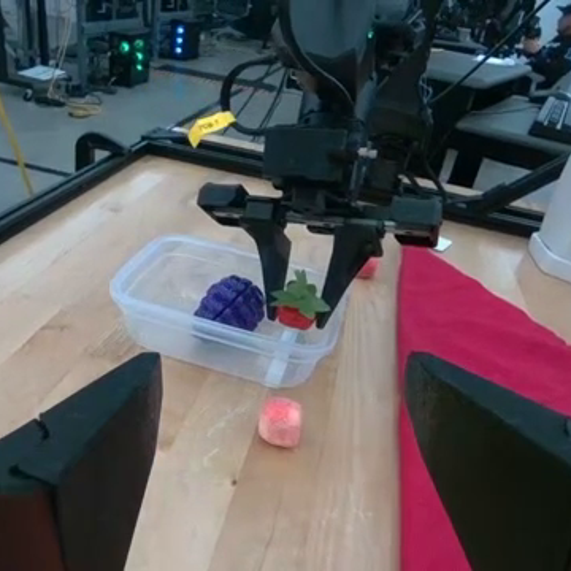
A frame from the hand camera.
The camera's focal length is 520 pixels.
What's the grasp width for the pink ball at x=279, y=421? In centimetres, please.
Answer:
2.6 cm.
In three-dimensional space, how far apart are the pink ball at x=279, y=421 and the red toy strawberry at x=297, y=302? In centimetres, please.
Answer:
8.6 cm.
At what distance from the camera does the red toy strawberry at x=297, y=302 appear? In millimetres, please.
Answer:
364 mm.
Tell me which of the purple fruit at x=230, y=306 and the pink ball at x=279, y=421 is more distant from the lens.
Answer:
The purple fruit.
